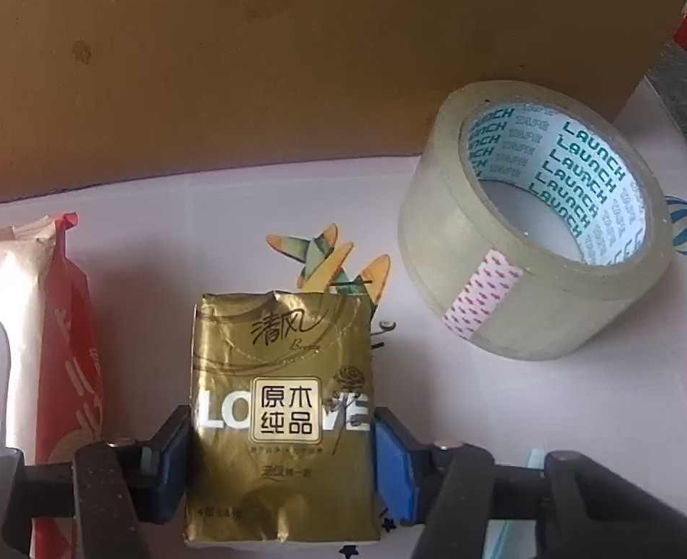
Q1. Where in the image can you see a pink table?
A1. [640, 416]

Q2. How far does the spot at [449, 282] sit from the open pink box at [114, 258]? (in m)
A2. Not in frame.

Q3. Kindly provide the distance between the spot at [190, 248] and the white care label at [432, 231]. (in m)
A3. No white care label visible.

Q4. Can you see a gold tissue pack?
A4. Yes.

